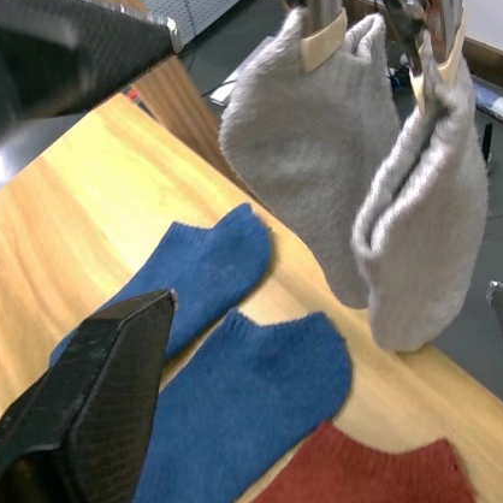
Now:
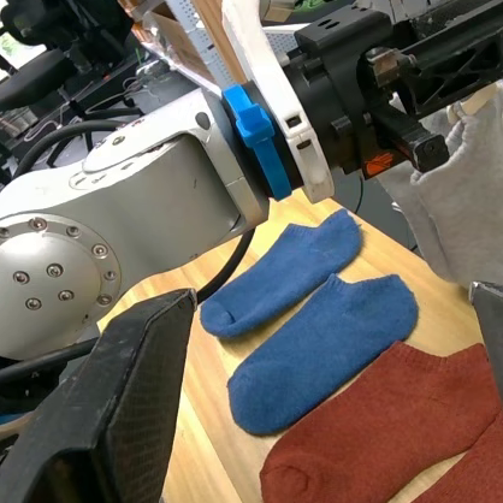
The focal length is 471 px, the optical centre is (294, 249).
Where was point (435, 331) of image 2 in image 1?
[377, 403]
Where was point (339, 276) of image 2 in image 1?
[243, 310]
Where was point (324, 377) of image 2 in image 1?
[223, 478]
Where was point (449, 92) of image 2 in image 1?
moved
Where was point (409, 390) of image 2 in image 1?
out of view
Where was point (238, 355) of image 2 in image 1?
hidden
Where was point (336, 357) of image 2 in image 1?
[239, 446]
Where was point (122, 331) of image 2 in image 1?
on the gripper
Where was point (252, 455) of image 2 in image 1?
out of view
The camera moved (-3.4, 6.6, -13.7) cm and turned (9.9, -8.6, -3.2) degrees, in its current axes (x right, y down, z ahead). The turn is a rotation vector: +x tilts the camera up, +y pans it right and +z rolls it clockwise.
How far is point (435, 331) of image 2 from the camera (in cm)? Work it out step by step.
Match in image 1: (377, 403)
Lens distortion: small
With the camera's turn undone = (377, 403) rotated by (-9.9, 8.6, 3.2) degrees = (450, 515)
Parallax in y = 515 − 331 = 184 px
Pixels from centre = 515 − 249 = 266 px
Depth = (focal length × move down − pixels from centre × move ahead) ÷ parallax = (471 × 6.6 − 266 × (-13.7)) ÷ 184 = (3108.6 − (-3644.2)) ÷ 184 = 6752.8 ÷ 184 = 36.7 cm
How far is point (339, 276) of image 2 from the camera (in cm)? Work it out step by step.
Match in image 1: (243, 310)
Lens distortion: small
With the camera's turn undone = (243, 310) rotated by (-9.9, 8.6, 3.2) degrees = (308, 394)
Parallax in y = 394 − 276 = 118 px
Pixels from centre = 394 − 249 = 145 px
Depth = (focal length × move down − pixels from centre × move ahead) ÷ parallax = (471 × 6.6 − 145 × (-13.7)) ÷ 118 = (3108.6 − (-1986.5)) ÷ 118 = 5095.1 ÷ 118 = 43.2 cm
